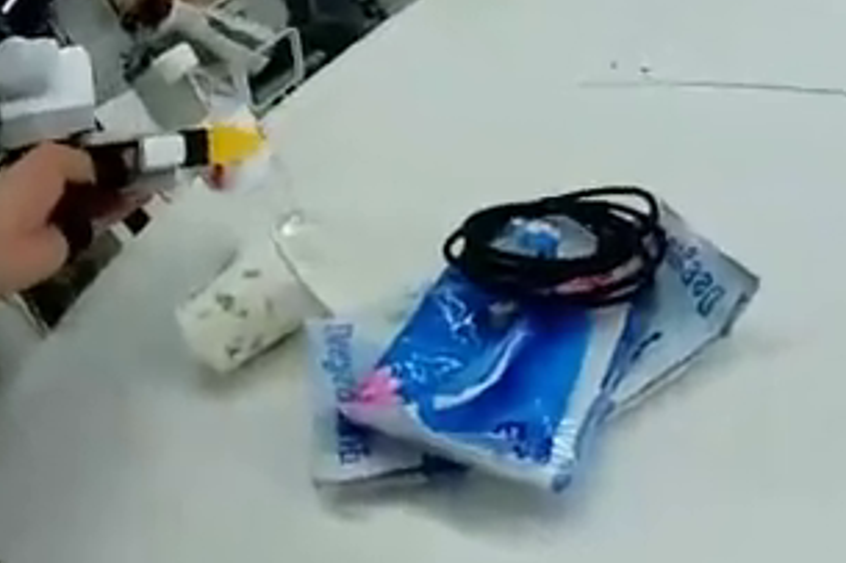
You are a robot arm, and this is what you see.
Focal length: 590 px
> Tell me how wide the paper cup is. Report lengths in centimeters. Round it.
5 centimeters
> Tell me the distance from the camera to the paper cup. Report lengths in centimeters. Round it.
33 centimeters
